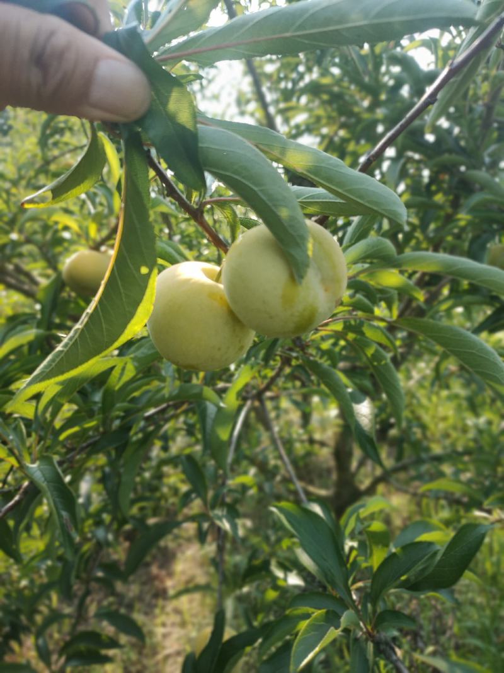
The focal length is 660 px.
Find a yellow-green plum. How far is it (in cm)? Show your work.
Position in the image: (279, 286)
Opposite edges: (222, 283), (346, 282)
Apparent size = √((346 - 222)² + (283 - 282)²) = 124 px
True size ≈ 4.1 cm
Depth = focal length · true size / apparent size = 660 · 4.1 / 124 = 21.8 cm
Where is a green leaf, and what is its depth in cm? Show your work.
Position in the image: (116, 289)
Opposite edges: (7, 408), (140, 141)
Apparent size = √((140 - 7)² + (408 - 141)²) = 298 px
True size ≈ 9.5 cm
Depth = focal length · true size / apparent size = 660 · 9.5 / 298 = 21.0 cm
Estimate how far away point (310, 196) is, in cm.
23.8
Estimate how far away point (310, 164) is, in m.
0.21
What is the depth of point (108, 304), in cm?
21.0
